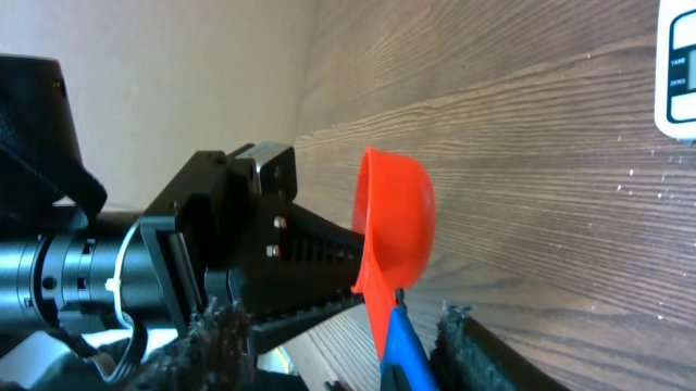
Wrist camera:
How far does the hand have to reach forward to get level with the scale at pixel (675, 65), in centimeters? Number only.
12.0
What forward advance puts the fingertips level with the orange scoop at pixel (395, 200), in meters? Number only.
0.053
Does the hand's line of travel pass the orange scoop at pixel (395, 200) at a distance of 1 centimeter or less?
nope
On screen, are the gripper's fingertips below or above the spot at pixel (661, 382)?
above
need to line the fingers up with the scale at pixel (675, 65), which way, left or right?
right
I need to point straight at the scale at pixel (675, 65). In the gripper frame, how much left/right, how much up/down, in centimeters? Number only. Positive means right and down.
16.9, -5.6
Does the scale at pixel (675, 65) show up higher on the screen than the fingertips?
yep
